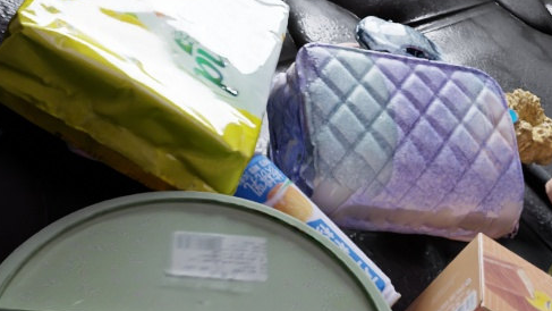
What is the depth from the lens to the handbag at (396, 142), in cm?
78.4
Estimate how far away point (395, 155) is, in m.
0.91
